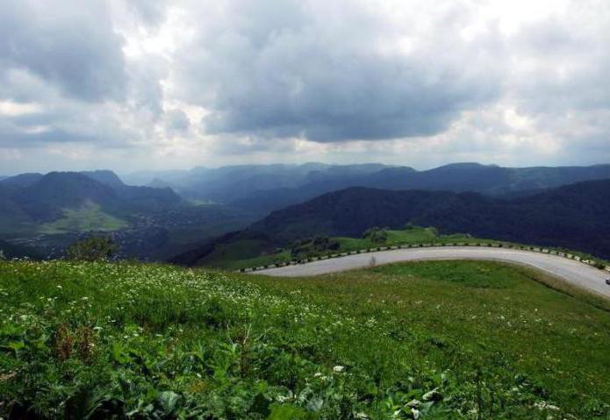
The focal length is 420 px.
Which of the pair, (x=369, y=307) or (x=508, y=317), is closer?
(x=369, y=307)

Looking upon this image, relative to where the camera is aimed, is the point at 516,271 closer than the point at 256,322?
No

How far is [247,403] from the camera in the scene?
6707mm

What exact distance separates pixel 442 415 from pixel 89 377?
21.7ft

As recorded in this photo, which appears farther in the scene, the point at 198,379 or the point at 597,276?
the point at 597,276

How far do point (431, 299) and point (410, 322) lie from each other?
13401 millimetres

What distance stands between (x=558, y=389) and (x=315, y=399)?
1213 centimetres

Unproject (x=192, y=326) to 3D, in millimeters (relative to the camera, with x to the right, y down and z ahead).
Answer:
(-3976, 4131, 14773)

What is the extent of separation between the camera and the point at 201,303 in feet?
55.0

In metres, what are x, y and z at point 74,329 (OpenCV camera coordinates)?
(-6.30, 3.26, 11.39)

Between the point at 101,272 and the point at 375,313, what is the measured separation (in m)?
15.4

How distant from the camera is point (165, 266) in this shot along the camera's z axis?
34.3 meters

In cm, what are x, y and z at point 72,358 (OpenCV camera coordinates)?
(-468, 299, 841)

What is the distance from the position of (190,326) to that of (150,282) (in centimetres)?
738

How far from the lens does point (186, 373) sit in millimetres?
8977

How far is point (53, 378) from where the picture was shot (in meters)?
6.85

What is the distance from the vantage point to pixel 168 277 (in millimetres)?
26094

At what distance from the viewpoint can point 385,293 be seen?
3509 centimetres

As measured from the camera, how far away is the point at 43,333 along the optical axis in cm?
989

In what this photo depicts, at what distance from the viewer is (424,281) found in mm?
50750

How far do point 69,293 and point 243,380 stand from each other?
1043cm

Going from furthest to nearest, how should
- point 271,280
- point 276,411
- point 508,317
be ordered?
point 271,280 > point 508,317 > point 276,411

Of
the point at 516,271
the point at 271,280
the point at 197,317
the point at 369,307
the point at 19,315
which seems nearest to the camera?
the point at 19,315
